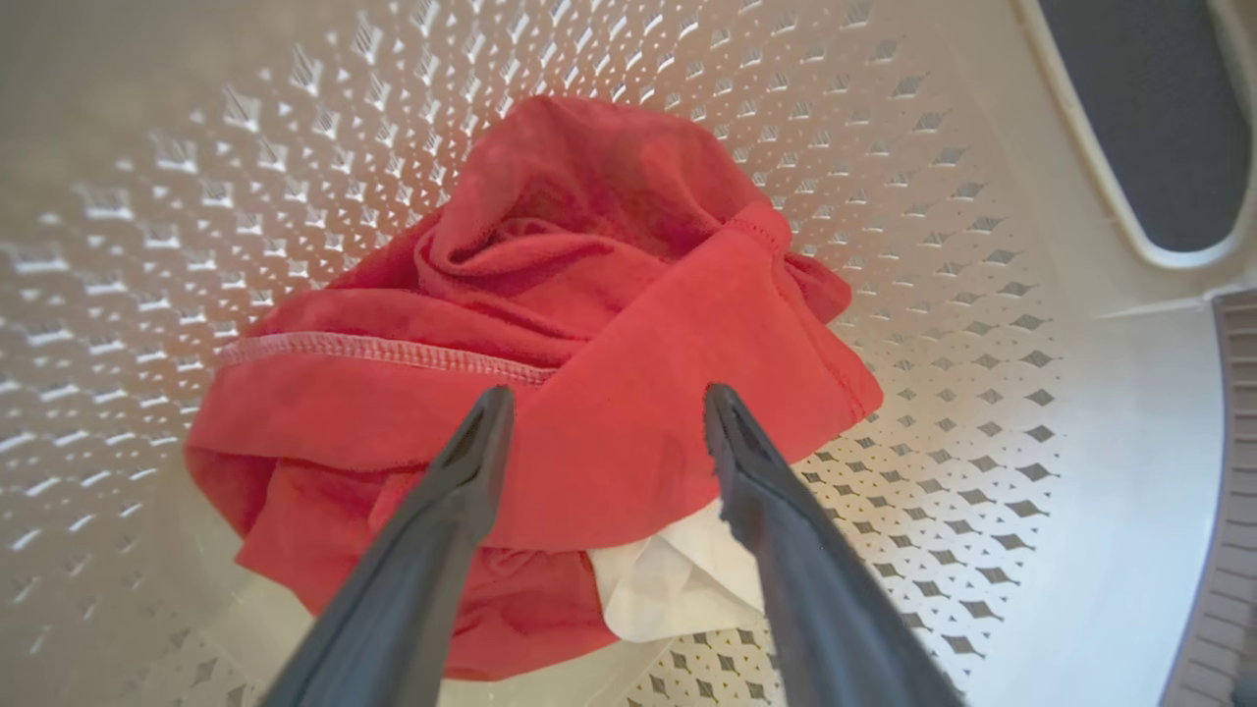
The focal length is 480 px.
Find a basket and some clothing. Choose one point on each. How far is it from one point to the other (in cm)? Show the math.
Basket: pixel (962, 324), depth ≈ 17.8 cm
Clothing: pixel (550, 294), depth ≈ 14.6 cm
Offset across the image ≈ 14.9 cm
Depth offset = 17.8 - 14.6 = 3.2 cm
Total distance = sqrt(offset across the image^2 + depth offset^2) = sqrt(14.9^2 + 3.2^2) = 15.2 cm
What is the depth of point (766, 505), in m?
0.08
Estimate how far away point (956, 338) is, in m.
0.18
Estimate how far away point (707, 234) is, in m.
0.16
